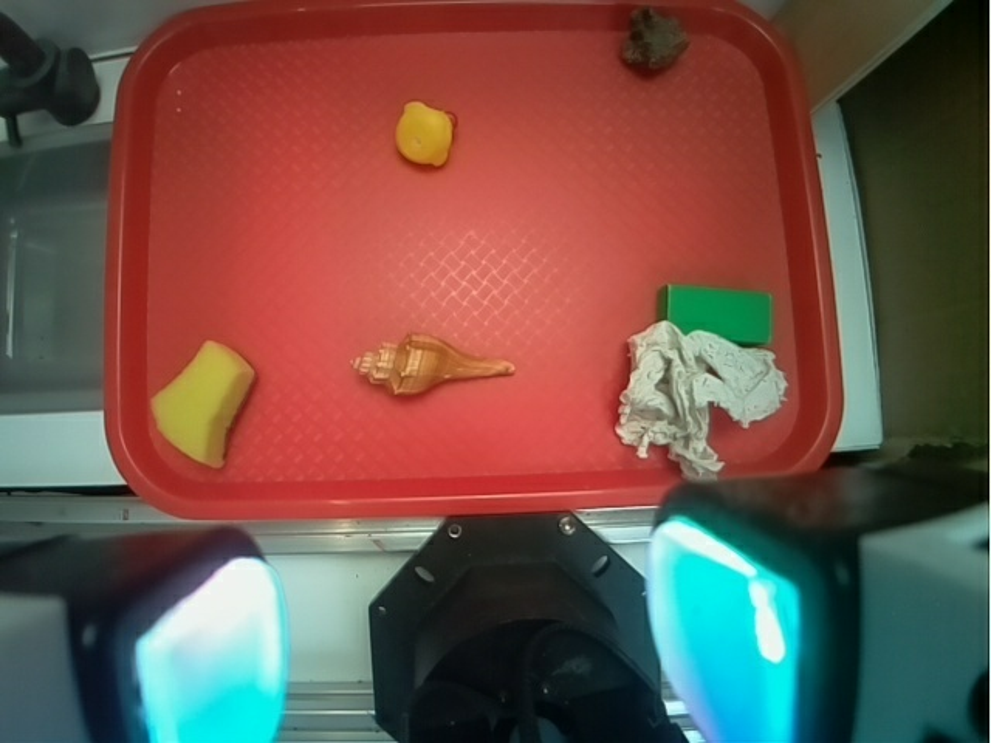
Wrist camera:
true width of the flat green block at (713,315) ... 0.03 meters
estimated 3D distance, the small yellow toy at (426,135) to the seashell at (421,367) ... 0.13 meters
